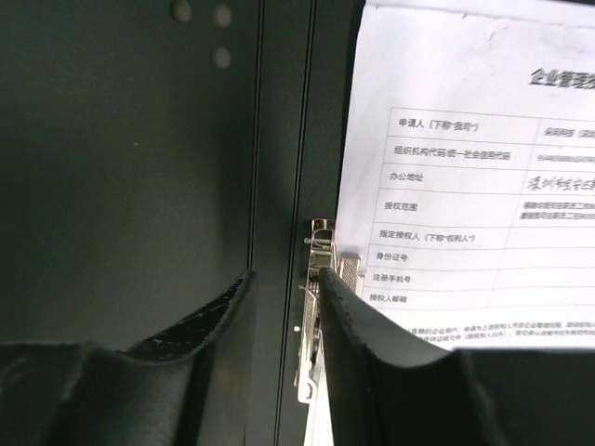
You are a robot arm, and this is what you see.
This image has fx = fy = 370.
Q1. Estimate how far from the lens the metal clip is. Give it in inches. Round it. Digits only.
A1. 7

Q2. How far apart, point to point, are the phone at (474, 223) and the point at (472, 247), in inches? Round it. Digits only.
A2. No phone visible

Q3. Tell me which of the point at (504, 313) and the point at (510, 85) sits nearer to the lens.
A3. point at (510, 85)

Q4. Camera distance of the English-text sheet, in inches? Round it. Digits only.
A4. No English-text sheet in this image

